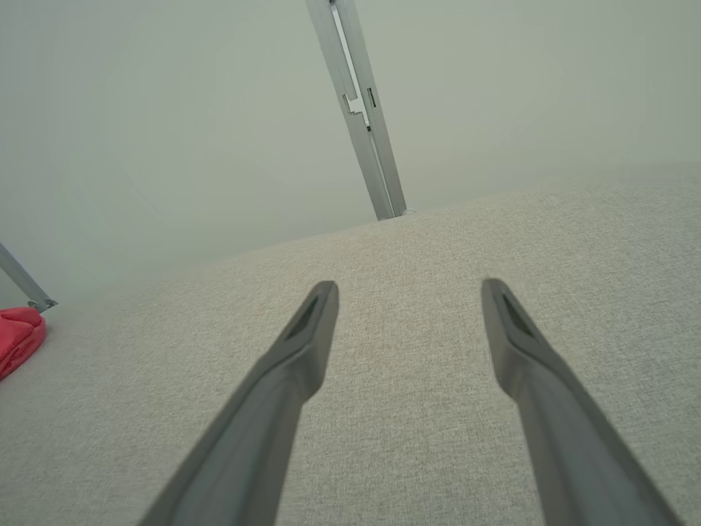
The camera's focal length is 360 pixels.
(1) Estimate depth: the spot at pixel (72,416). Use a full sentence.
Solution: By my estimate, the spot at pixel (72,416) is 0.338m from the camera.
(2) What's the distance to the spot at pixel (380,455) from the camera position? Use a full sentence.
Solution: Looking through the camera, the spot at pixel (380,455) is about 0.215m away.
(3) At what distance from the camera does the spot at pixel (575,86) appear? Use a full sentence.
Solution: The camera is separated from the spot at pixel (575,86) by 0.532m.
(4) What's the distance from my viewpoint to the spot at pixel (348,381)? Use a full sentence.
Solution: The depth of the spot at pixel (348,381) is 0.266m.
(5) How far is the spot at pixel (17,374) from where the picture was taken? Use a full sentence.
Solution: The z-distance from the camera to the spot at pixel (17,374) is 0.439m.
